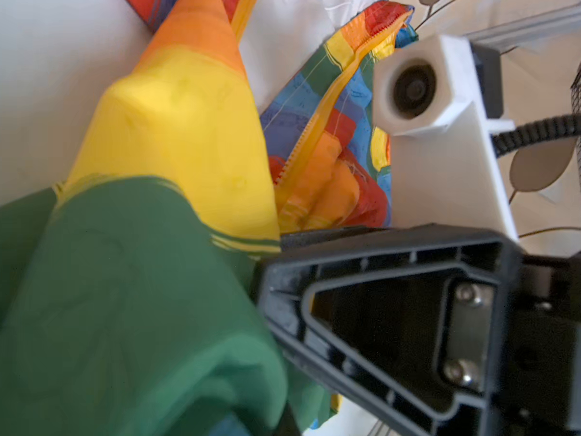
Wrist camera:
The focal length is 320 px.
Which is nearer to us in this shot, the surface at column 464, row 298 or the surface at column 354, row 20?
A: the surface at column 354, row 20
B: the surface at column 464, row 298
B: the surface at column 464, row 298
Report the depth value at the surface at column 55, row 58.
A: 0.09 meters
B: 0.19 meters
A: 0.09 meters
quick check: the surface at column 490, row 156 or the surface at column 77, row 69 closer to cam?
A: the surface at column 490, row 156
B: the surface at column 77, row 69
B: the surface at column 77, row 69
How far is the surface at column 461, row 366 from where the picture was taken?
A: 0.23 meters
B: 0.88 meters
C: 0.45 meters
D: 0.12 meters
D: 0.12 meters
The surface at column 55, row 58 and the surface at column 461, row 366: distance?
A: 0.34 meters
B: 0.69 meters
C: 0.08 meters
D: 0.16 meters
D: 0.16 meters
